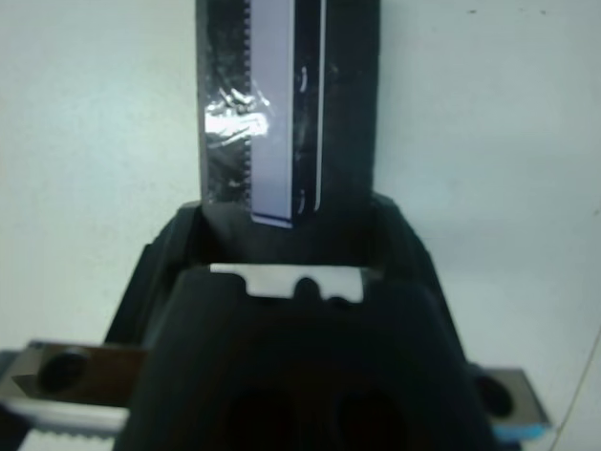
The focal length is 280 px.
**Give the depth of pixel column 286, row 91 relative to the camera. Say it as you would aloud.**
Nine centimetres

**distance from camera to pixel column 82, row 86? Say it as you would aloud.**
Twelve centimetres

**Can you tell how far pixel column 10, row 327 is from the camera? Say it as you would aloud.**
Thirteen centimetres

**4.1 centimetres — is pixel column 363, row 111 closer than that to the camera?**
No

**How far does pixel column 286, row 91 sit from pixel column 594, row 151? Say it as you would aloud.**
Sixteen centimetres

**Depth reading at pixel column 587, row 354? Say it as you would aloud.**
Sixteen centimetres

